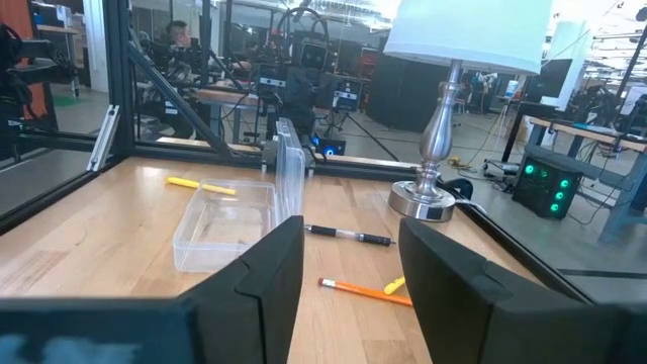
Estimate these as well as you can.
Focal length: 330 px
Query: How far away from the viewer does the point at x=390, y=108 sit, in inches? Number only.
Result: 167.4
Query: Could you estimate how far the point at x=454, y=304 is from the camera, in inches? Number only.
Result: 2.8
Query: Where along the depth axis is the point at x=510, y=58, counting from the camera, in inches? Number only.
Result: 18.9
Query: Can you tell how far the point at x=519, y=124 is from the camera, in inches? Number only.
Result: 144.1
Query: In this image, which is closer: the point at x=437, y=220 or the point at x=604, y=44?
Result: point at x=437, y=220
